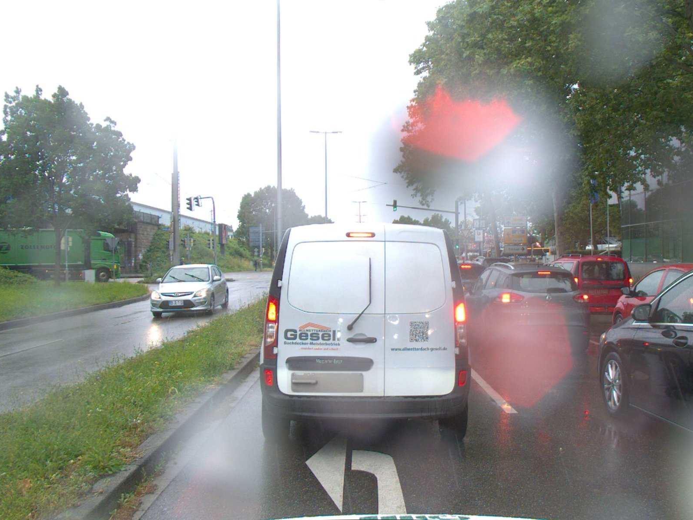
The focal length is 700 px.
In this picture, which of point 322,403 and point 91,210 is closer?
point 322,403

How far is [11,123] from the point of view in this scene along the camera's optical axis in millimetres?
31860

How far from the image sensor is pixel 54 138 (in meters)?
31.0

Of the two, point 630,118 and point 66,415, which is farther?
point 630,118

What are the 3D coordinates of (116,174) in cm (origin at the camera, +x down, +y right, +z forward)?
(-377, -1069, 3302)

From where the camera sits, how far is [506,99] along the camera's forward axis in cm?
1728

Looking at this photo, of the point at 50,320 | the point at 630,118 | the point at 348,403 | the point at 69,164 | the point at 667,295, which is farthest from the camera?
the point at 69,164

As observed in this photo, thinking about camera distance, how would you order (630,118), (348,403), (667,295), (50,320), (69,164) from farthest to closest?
1. (69,164)
2. (630,118)
3. (50,320)
4. (667,295)
5. (348,403)

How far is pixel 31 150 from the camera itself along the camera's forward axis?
3045 cm

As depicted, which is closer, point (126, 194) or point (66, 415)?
point (66, 415)

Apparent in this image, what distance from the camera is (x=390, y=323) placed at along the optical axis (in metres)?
5.45

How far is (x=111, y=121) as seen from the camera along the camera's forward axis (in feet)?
104

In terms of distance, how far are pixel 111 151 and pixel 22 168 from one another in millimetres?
4490

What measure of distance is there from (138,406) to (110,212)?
88.1 feet

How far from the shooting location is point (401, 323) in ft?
17.9

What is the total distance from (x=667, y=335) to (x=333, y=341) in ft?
9.32

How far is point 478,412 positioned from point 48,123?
29.8 m

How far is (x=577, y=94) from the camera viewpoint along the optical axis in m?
17.3

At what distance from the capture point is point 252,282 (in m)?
5.52

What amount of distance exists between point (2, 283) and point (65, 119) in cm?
765

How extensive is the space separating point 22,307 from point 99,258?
33641mm

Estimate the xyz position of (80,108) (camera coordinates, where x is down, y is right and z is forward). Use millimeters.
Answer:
(-6806, -12486, 33440)

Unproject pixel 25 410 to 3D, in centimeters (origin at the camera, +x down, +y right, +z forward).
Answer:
(134, -300, 669)
